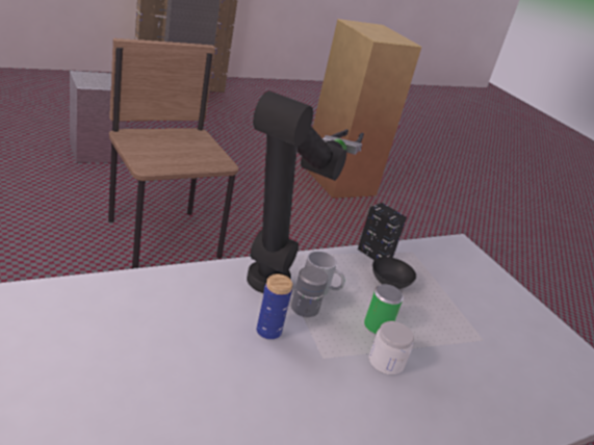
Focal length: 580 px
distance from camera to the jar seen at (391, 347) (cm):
128
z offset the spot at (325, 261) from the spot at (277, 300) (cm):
27
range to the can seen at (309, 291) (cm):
140
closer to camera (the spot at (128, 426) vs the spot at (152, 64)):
spot at (128, 426)
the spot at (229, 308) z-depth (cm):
142
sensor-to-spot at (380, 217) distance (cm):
167
